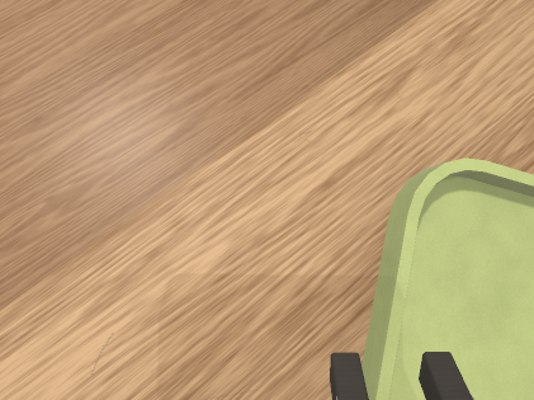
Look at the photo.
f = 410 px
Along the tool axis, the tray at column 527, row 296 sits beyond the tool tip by 8.2 cm.
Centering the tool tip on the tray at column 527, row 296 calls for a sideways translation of 9.4 cm right.
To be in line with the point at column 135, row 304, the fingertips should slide 9.3 cm left.
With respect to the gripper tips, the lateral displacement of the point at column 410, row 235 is 2.7 cm right.
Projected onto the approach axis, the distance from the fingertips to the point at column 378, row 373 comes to 4.0 cm.
